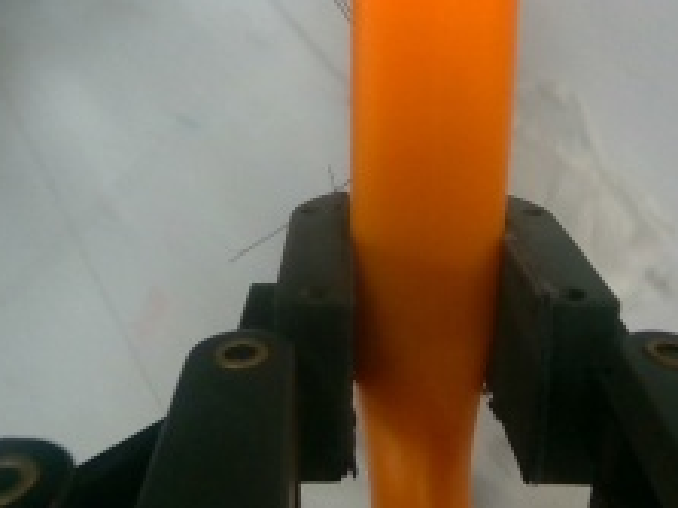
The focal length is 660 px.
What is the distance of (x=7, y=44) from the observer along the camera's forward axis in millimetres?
234

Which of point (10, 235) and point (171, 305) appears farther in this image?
point (10, 235)

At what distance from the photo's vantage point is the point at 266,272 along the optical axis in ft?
0.567

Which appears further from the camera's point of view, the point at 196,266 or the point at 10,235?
the point at 10,235

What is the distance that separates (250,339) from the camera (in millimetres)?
76

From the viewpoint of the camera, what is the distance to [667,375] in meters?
0.067

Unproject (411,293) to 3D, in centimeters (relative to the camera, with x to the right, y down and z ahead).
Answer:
(1.0, 0.5, 9.0)

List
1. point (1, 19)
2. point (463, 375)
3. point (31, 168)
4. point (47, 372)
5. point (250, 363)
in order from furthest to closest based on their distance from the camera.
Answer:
point (1, 19)
point (31, 168)
point (47, 372)
point (463, 375)
point (250, 363)

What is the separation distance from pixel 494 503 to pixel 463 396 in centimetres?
5.4

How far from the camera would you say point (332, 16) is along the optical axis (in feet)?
0.599

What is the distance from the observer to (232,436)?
0.060 meters

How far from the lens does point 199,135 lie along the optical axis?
0.633ft

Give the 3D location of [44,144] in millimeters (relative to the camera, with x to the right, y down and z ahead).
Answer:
(-97, -36, 218)

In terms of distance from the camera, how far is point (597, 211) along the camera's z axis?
0.463 feet

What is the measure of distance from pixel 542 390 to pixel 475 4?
4.8cm

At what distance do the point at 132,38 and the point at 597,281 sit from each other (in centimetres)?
18.2

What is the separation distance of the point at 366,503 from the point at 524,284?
84 mm

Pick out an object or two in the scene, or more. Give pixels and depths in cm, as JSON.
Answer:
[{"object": "handle", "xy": [439, 31], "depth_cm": 8.1}]
